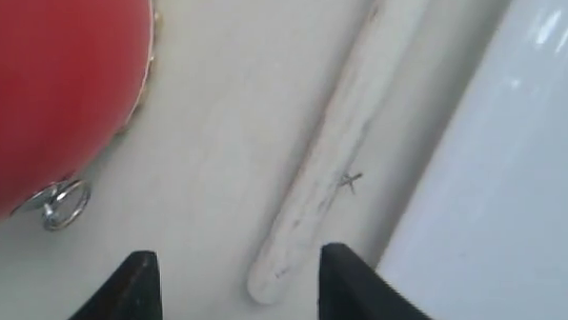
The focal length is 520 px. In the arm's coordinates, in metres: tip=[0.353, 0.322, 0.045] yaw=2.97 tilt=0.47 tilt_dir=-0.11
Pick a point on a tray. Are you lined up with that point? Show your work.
Tray: pixel (510, 227)
Where the gripper would land: (313, 191)
Error right in the picture ≈ 0.056 m
Error up in the picture ≈ 0.003 m
Picture right, in the arm's axes = (cos(yaw), sin(yaw)) = (cos(2.97), sin(2.97)) = (-0.985, 0.171)
Picture up, in the arm's axes = (-sin(yaw), cos(yaw)) = (-0.171, -0.985)
Move = error right · picture right + error up · picture up = 0.056 · (-0.985, 0.171) + 0.003 · (-0.171, -0.985) = (-0.056, 0.007) m
Target = tip + move = (0.353, 0.322) + (-0.056, 0.007) = (0.297, 0.329) m
Distance to move = √((-0.056)² + 0.007²) = 0.056 m
Lined up (within 0.02 m)? 0.056 ≥ 0.02, so no
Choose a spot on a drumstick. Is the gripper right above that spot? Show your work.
Drumstick: pixel (337, 143)
Where the gripper would land: (313, 191)
Error right in the picture ≈ 0.006 m
Error up in the picture ≈ 0.017 m
Picture right, in the arm's axes = (cos(yaw), sin(yaw)) = (cos(2.97), sin(2.97)) = (-0.985, 0.171)
Picture up, in the arm's axes = (-sin(yaw), cos(yaw)) = (-0.171, -0.985)
Move = error right · picture right + error up · picture up = 0.006 · (-0.985, 0.171) + 0.017 · (-0.171, -0.985) = (-0.009, -0.016) m
Target = tip + move = (0.353, 0.322) + (-0.009, -0.016) = (0.344, 0.306) m
Distance to move = √((-0.009)² + (-0.016)²) = 0.018 m
Lined up (within 0.02 m)? 0.018 < 0.02, so yes
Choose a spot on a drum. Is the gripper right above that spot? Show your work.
Drum: pixel (1, 68)
Where the gripper would land: (313, 191)
Error right in the picture ≈ -0.049 m
Error up in the picture ≈ 0.048 m
Picture right, in the arm's axes = (cos(yaw), sin(yaw)) = (cos(2.97), sin(2.97)) = (-0.985, 0.171)
Picture up, in the arm's axes = (-sin(yaw), cos(yaw)) = (-0.171, -0.985)
Move = error right · picture right + error up · picture up = -0.049 · (-0.985, 0.171) + 0.048 · (-0.171, -0.985) = (0.040, -0.056) m
Target = tip + move = (0.353, 0.322) + (0.040, -0.056) = (0.393, 0.266) m
Distance to move = √(0.040² + (-0.056)²) = 0.069 m
Lined up (within 0.02 m)? 0.069 ≥ 0.02, so no
